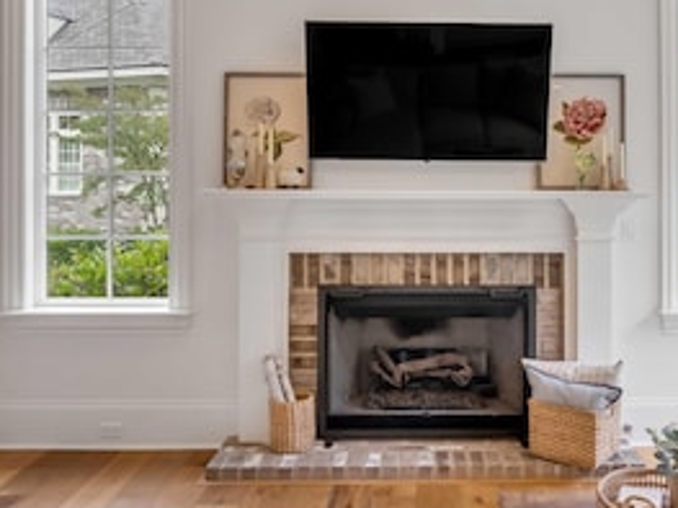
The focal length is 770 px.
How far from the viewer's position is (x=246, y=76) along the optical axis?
3655 millimetres

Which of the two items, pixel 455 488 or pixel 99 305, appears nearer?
pixel 455 488

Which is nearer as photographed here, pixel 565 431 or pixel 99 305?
pixel 565 431

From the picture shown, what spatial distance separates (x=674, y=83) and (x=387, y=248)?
1.58 metres

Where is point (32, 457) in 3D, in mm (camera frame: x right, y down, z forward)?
(-1369, 905, 3837)

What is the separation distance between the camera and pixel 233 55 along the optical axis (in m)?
3.66

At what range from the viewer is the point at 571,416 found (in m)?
3.29

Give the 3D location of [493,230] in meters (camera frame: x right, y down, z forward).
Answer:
(0.73, -0.11, 3.53)

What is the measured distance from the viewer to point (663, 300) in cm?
360

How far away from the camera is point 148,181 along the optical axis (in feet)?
12.7

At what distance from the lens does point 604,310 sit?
3506mm

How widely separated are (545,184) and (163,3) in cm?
205

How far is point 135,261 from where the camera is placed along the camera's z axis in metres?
3.92

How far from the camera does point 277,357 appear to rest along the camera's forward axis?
366cm

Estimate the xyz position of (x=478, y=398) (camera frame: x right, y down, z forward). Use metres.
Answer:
(0.69, 0.69, 3.78)

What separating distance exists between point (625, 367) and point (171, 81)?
2553 millimetres

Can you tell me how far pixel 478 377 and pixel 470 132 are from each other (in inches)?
47.4

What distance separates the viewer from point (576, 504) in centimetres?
190

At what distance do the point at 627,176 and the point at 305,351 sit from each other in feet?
5.72

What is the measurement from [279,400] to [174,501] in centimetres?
58
